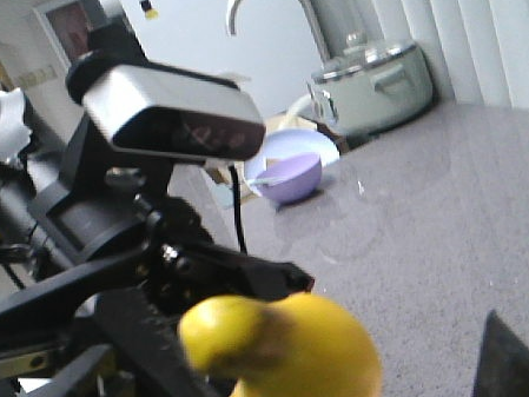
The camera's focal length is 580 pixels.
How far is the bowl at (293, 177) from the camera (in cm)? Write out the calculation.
Actual span: about 11.7 cm
Edge pixels: (258, 189), (321, 170)
Span in pixels = sqrt((321 - 258)^2 + (189 - 170)^2) = 66 px
Distance = focal length * actual span / span in pixels = 580 * 11.7 / 66 = 102.8 cm
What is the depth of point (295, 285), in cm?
26.6
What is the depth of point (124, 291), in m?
0.191
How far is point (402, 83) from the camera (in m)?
1.174
